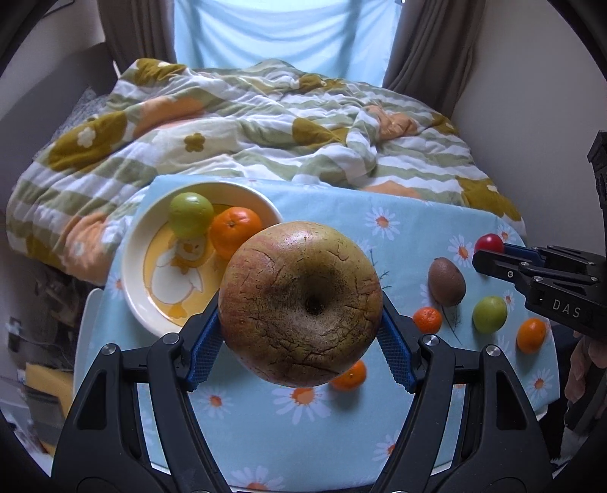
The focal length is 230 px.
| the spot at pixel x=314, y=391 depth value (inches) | 7.7 |
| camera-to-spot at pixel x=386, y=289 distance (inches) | 10.3 |
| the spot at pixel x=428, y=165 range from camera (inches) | 27.8 |
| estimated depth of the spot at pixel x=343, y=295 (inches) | 3.2 |
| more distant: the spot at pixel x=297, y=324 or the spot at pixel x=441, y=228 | spot at pixel x=441, y=228 |
